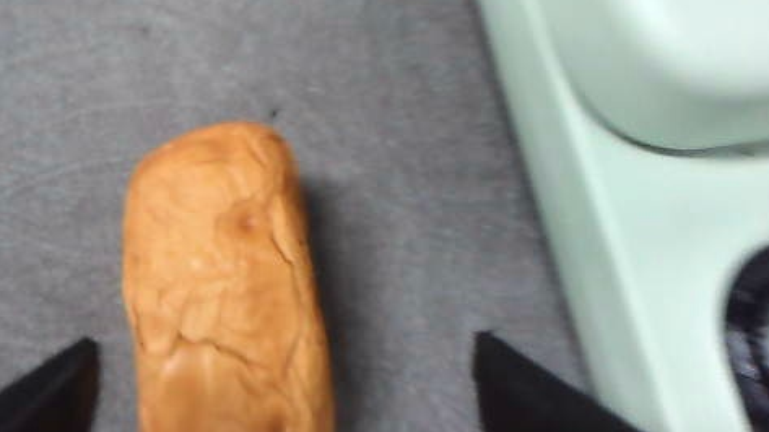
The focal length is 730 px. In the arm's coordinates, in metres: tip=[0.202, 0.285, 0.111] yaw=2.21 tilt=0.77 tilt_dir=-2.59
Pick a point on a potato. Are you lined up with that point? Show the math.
Potato: at (228, 309)
Where the gripper would land if lowered vertically: (272, 390)
Gap right in the picture ≈ -0.010 m
Gap up in the picture ≈ 0.018 m
Picture right, in the arm's axes = (cos(yaw), sin(yaw)) = (cos(2.21), sin(2.21)) = (-0.597, 0.803)
Picture up, in the arm's axes = (-sin(yaw), cos(yaw)) = (-0.803, -0.597)
Move = gap right × picture right + gap up × picture up = -0.010 × (-0.597, 0.803) + 0.018 × (-0.803, -0.597) = (-0.008, -0.019) m
New position = tip + move = (0.202, 0.285) + (-0.008, -0.019) = (0.194, 0.266) m
Distance to move = √((-0.008)² + (-0.019)²) = 0.021 m
Lined up (within 0.02 m)? 0.021 ≥ 0.02, so no
